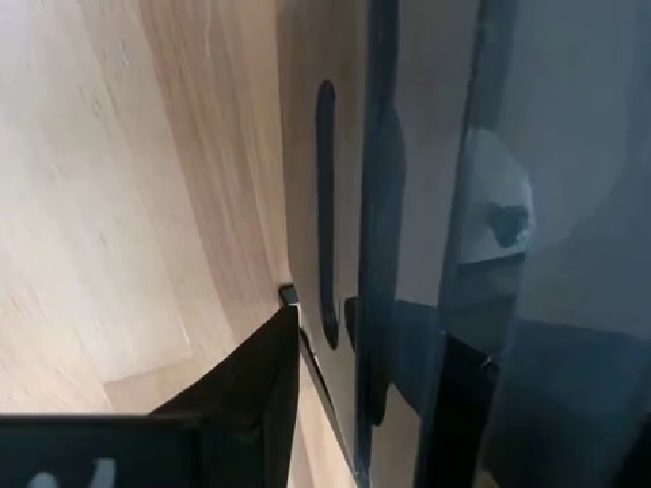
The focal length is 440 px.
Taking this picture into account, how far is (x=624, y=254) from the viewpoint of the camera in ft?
0.175

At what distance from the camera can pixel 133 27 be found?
160 mm

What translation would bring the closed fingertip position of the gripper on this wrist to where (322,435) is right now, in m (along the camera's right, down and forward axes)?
(-0.008, 0.109, 0.182)

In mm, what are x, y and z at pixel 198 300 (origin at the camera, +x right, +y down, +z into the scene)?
(-64, 28, 217)

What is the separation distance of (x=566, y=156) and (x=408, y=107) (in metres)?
0.027

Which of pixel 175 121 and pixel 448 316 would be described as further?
pixel 175 121

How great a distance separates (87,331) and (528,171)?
20.5 centimetres

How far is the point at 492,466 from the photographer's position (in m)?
0.058

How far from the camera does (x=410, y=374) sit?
82 millimetres

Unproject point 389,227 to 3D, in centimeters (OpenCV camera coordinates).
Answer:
(1.2, -0.3, 8.4)

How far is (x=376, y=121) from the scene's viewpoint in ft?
0.261

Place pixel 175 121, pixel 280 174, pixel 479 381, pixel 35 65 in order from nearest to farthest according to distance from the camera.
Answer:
pixel 479 381 < pixel 35 65 < pixel 175 121 < pixel 280 174

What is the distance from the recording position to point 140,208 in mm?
188

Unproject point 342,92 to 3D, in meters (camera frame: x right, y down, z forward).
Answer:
(0.003, -0.032, 0.093)

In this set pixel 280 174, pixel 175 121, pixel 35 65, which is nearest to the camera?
pixel 35 65

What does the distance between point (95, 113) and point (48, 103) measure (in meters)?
0.016

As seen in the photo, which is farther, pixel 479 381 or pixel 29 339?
pixel 29 339

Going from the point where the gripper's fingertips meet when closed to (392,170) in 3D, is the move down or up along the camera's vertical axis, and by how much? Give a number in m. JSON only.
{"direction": "up", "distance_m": 0.032}

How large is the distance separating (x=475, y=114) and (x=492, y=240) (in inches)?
0.74

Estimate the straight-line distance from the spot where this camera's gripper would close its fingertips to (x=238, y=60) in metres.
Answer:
0.125

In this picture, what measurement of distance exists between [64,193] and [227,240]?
7.2 cm

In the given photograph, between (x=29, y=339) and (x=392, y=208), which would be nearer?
(x=392, y=208)

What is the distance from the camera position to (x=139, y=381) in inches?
8.77

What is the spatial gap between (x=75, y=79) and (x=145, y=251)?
7.6 cm

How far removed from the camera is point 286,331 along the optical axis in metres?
0.091

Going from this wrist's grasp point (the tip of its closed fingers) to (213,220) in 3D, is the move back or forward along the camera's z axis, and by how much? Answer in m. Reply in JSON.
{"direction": "forward", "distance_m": 0.094}

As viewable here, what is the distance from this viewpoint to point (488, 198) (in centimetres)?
6.6
